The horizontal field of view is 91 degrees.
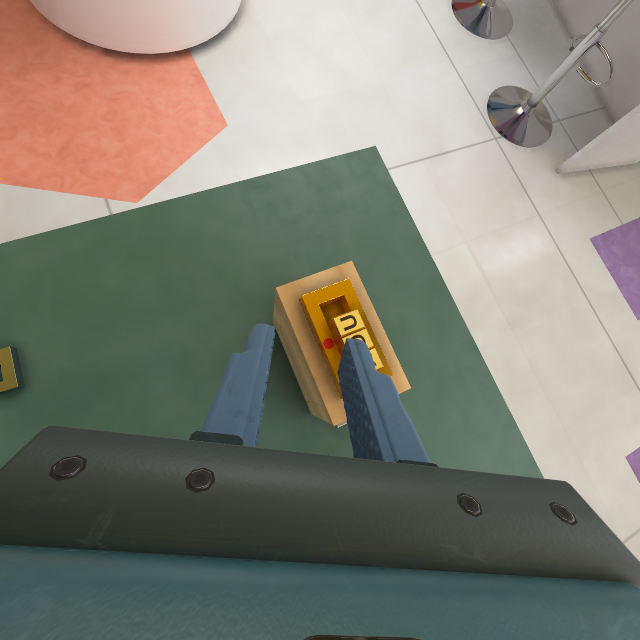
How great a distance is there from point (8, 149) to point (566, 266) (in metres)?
2.384

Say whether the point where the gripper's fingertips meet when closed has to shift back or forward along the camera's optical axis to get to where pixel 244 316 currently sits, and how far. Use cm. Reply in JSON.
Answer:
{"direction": "forward", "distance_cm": 16.0}

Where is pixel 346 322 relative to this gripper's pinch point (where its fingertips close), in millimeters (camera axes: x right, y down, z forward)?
(22, -13, 39)

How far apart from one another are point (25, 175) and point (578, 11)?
293.6 centimetres

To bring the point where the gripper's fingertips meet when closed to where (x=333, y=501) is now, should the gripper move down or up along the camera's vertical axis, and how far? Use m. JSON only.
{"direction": "down", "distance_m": 0.018}

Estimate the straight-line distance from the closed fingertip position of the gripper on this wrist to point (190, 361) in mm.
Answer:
185

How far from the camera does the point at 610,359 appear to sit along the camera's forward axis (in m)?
1.405

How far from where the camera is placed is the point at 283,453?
0.204 feet

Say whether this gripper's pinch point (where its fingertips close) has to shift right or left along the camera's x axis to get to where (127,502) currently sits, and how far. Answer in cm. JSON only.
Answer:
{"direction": "left", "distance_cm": 2.3}

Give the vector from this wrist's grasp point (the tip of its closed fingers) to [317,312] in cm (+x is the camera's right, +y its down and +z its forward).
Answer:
(0.4, -1.9, 5.2)

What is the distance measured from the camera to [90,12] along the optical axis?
117.2 centimetres

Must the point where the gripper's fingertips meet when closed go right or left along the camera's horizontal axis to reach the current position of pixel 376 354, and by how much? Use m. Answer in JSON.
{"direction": "right", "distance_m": 0.041}

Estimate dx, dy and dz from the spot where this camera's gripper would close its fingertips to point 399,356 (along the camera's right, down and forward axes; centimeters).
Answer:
(9.0, 2.4, 17.8)

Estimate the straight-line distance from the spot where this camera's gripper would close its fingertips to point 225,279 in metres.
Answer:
0.196

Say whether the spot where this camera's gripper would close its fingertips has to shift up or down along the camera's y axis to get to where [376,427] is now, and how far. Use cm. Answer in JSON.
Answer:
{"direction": "down", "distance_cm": 1.8}

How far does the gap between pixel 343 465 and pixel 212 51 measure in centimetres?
190.0

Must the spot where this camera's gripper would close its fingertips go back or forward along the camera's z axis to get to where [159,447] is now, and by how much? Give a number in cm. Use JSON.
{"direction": "back", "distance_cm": 9.4}

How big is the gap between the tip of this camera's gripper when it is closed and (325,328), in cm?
5.3

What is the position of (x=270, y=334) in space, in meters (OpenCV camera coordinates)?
(-0.022, 0.006, 0.136)

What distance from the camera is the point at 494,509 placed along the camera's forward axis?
60 mm
